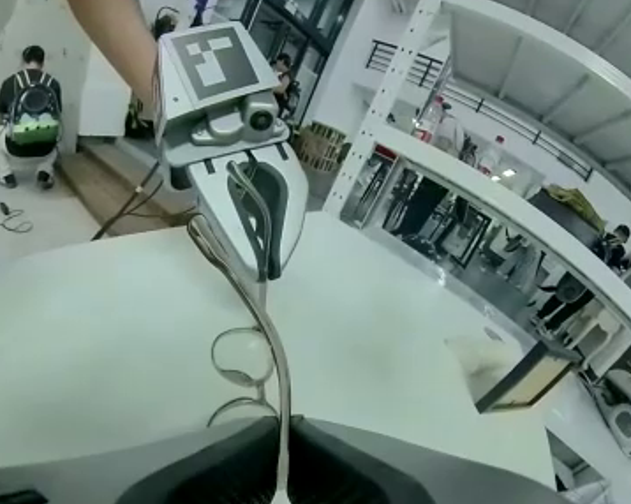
(1) Looking at this photo, would you say the spot at [101, 164] is nearer to the camera than the spot at [175, 393]? Return JSON.
Solution: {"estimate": false}
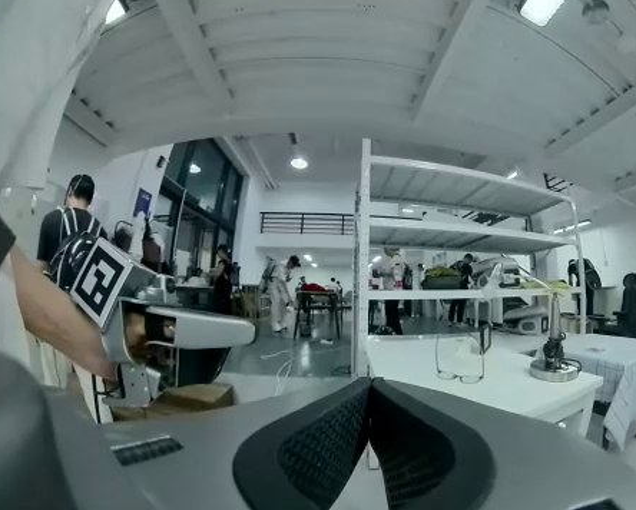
(2) Looking at this photo, would you say the spot at [552, 109] is nearer to the camera than the spot at [553, 161]? Return JSON.
Solution: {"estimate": true}
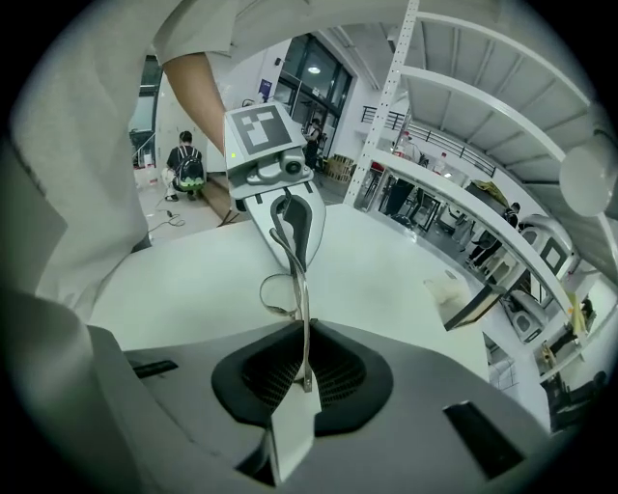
(3) Looking at this photo, would you say the spot at [219, 206] is nearer to the camera than the spot at [327, 114]? Return JSON.
Solution: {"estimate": true}
